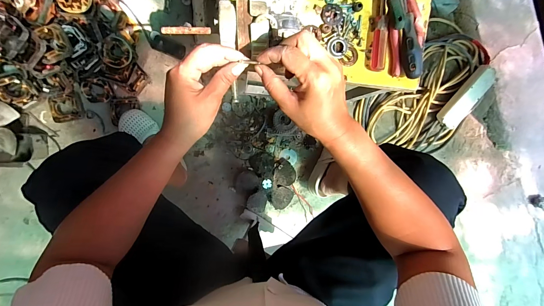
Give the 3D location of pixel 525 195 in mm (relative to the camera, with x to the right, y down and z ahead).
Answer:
(950, 160, 988)

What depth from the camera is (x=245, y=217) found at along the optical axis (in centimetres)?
85.2

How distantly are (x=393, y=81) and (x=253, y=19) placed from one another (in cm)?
25.2

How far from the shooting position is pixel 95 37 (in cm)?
70.4

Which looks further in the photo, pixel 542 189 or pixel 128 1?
pixel 542 189

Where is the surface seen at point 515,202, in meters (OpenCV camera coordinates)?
(0.893, 0.182, 0.967)

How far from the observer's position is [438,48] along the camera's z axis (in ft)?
2.878

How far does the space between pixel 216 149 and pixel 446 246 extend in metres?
0.672

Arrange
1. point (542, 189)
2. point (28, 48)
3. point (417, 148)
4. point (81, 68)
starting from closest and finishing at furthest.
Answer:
point (28, 48) < point (81, 68) < point (417, 148) < point (542, 189)

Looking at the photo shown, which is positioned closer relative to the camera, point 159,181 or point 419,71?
point 159,181

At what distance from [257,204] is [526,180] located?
3.331ft

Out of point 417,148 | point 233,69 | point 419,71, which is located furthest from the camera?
point 417,148

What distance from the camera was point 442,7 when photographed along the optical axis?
0.820 metres

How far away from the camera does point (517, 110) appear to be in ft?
3.120

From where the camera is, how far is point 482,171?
36.90 inches

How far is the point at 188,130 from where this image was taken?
0.310 m

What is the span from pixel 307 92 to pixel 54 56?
72.7 cm

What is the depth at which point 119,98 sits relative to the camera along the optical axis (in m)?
0.789

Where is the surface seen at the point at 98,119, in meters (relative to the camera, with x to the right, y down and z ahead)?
(-0.534, -0.102, 0.809)

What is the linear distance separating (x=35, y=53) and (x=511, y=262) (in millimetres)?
1625

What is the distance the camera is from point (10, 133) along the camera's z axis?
705mm

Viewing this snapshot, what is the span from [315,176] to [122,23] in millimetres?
701

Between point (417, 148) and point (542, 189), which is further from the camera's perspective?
point (542, 189)
